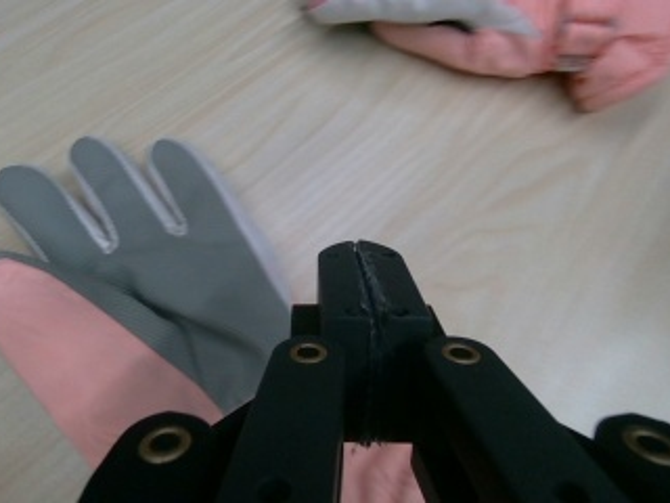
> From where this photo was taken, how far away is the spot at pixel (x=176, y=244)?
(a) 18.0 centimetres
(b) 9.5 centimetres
(a)
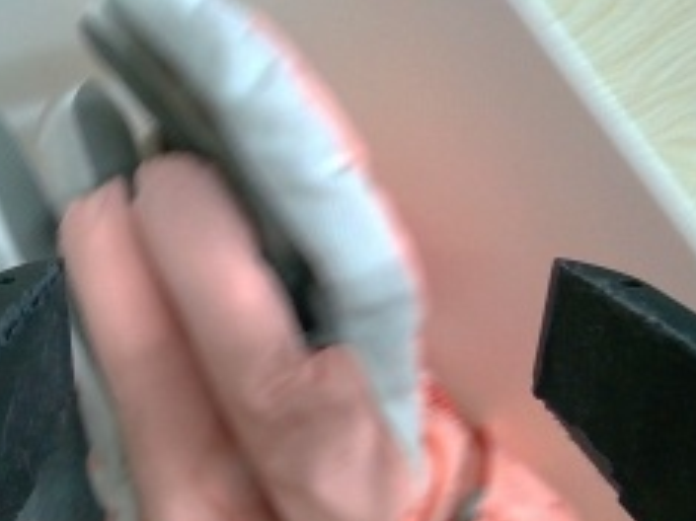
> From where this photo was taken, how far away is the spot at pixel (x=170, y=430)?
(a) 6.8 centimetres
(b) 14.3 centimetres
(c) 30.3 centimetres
(b)
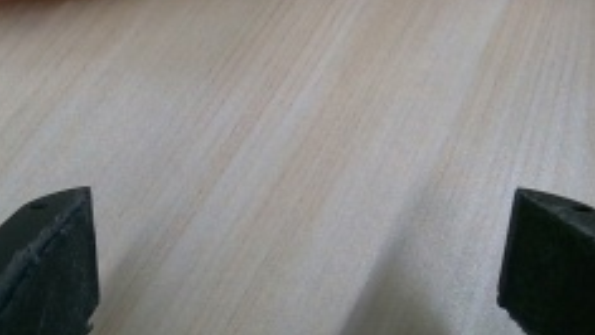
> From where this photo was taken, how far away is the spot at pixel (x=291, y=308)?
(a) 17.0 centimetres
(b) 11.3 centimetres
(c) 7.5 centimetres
(b)
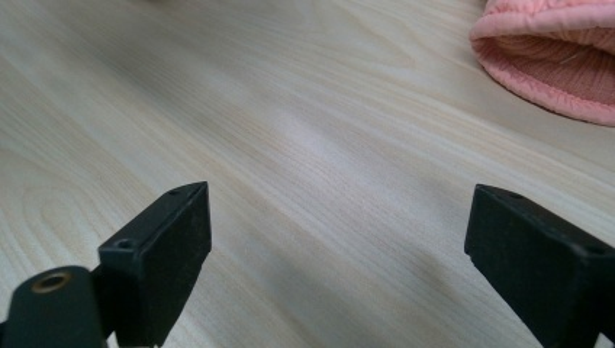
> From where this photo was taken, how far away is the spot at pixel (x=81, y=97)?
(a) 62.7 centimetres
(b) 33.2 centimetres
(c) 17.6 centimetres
(c)
